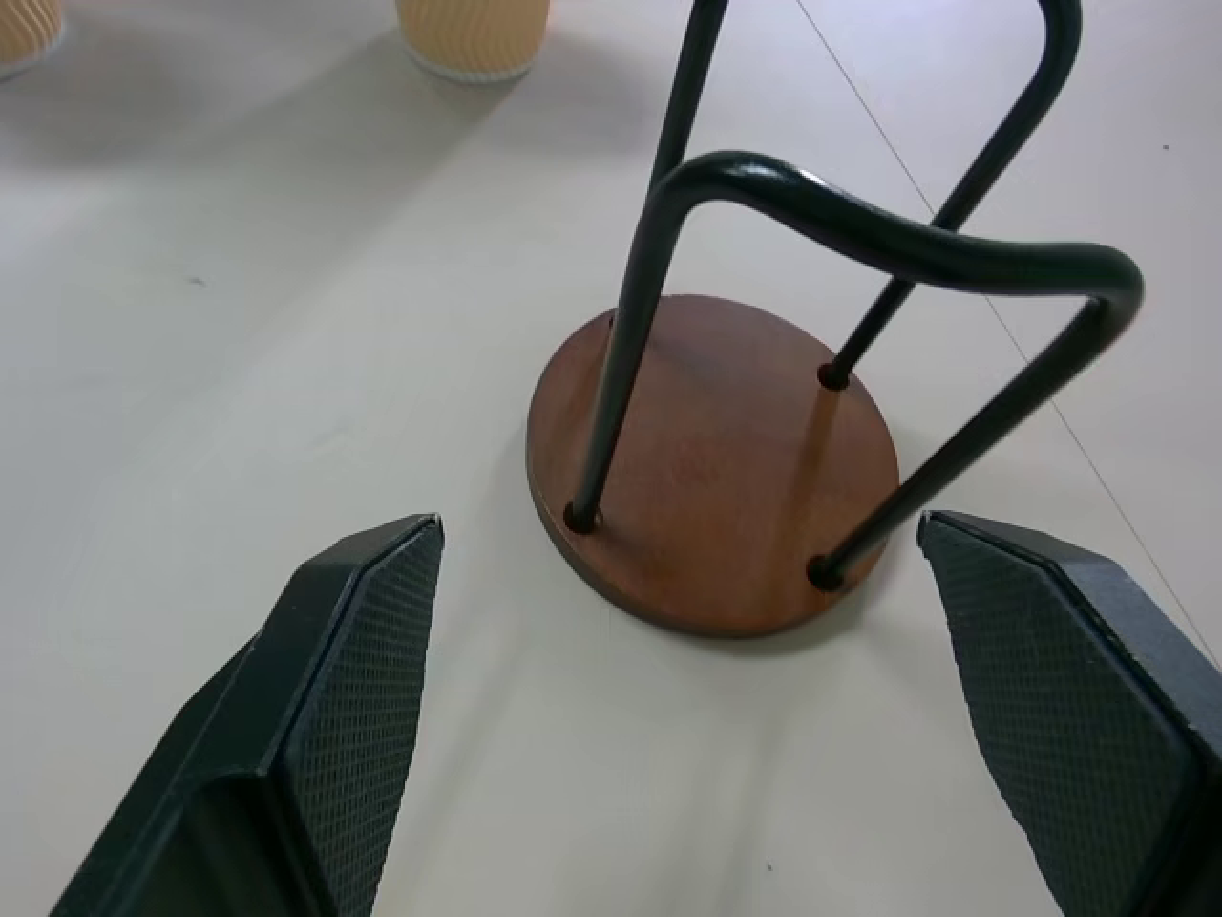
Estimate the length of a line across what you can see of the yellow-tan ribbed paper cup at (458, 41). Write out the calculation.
Physical size ≈ 5.0 cm
Endpoints: (405, 41), (541, 41)
Size in the image = 541 − 405 = 136 px
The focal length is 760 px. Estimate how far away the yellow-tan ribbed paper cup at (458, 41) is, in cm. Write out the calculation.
Distance = focal length × physical size / size in the image = 760 × 5.0 / 136 = 27.9 cm
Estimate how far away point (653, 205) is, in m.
0.10
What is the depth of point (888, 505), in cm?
16.3
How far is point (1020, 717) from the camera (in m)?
0.08
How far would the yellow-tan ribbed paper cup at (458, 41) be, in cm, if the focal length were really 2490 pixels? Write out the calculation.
Distance = focal length × physical size / size in the image = 2490 × 5.0 / 136 = 91.5 cm
